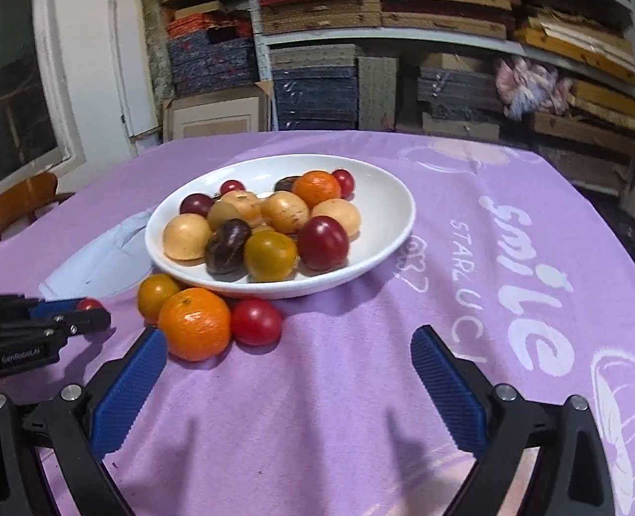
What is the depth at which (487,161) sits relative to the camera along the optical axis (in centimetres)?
45.4

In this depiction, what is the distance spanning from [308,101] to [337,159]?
3.550 ft

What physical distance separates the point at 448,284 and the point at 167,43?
1.875 m

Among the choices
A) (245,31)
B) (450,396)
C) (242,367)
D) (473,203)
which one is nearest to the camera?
(450,396)

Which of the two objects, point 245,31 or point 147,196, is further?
point 245,31

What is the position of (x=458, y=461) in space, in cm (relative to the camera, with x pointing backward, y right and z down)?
(-12.0, 7.7, 10.7)

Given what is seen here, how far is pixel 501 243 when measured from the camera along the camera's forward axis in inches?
10.47

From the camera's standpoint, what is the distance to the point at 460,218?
1.006ft

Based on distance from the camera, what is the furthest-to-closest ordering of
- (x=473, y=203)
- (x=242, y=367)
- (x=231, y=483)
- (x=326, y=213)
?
(x=473, y=203), (x=326, y=213), (x=242, y=367), (x=231, y=483)

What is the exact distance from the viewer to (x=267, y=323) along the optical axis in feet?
0.598

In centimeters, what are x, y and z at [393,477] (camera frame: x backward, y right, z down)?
(-11.8, 4.1, 11.0)

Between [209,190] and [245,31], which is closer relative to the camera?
[209,190]

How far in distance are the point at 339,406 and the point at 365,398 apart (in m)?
0.016

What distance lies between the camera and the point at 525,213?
1.030 ft

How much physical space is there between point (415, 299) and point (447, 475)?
0.428 feet

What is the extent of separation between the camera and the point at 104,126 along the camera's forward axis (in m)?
1.105

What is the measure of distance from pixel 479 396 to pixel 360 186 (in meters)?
0.290

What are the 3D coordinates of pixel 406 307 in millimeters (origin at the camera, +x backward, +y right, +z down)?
(-212, 65, 36)

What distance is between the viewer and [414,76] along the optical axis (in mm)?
1143

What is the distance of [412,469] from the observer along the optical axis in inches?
4.77

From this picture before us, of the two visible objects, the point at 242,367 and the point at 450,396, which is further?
the point at 242,367

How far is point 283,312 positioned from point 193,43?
1.708 meters

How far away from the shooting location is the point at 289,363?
17.8 centimetres
